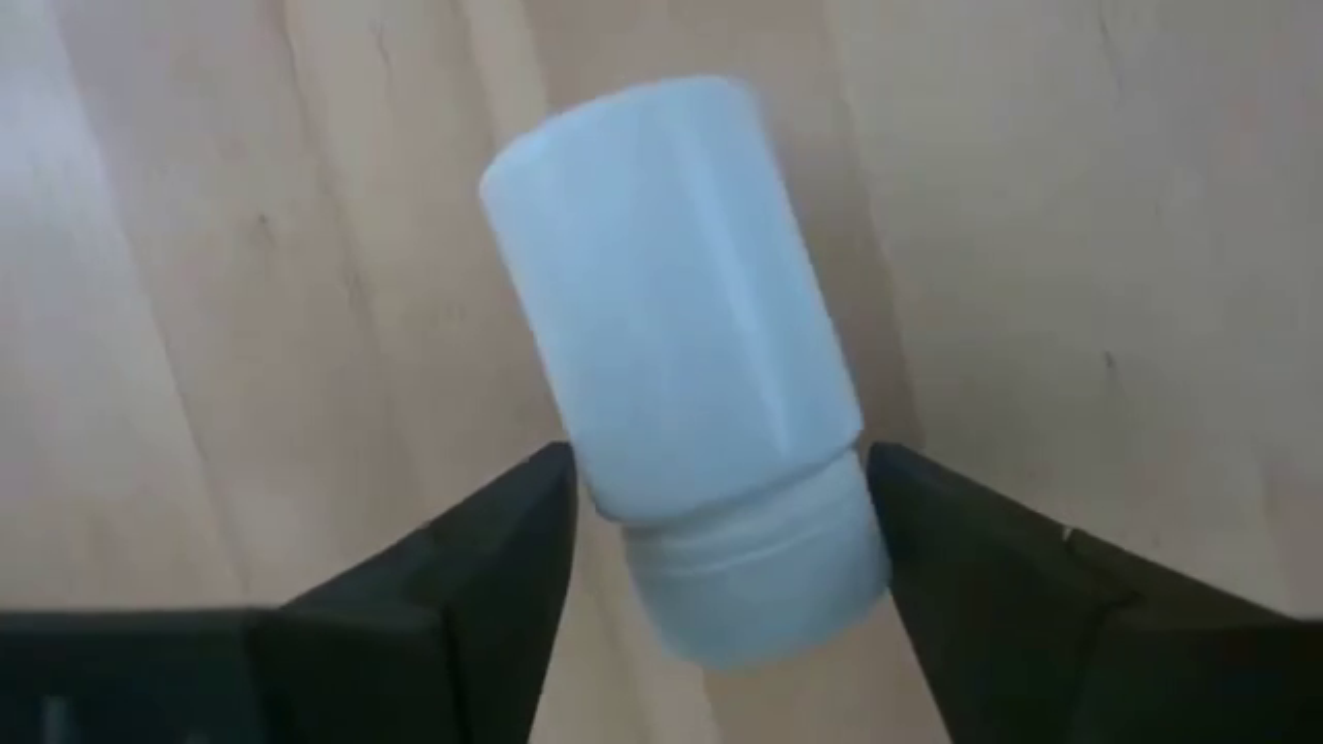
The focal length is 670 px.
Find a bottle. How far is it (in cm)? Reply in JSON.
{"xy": [635, 199], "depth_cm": 8.7}
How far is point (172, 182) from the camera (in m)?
0.13
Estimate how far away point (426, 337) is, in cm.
12.5
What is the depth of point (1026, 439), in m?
0.10
